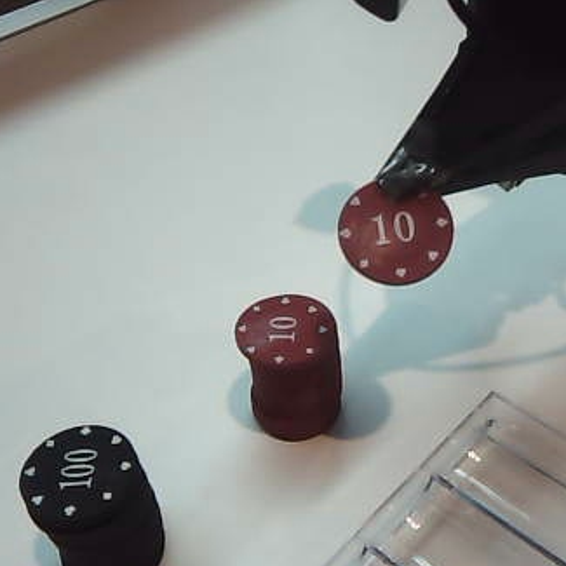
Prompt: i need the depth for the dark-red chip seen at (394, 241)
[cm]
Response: 26.2

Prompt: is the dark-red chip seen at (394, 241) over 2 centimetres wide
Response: yes

